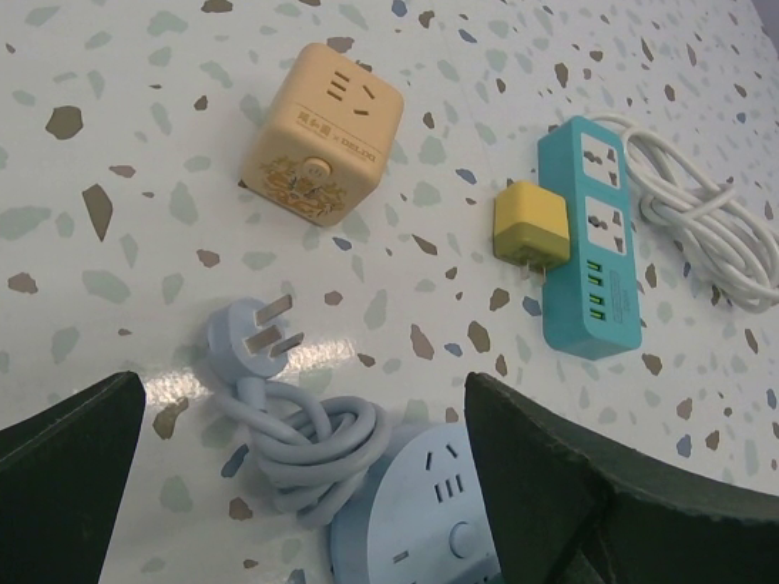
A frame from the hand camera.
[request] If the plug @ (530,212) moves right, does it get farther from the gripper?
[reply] Yes.
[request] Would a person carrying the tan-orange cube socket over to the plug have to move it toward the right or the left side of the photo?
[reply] right
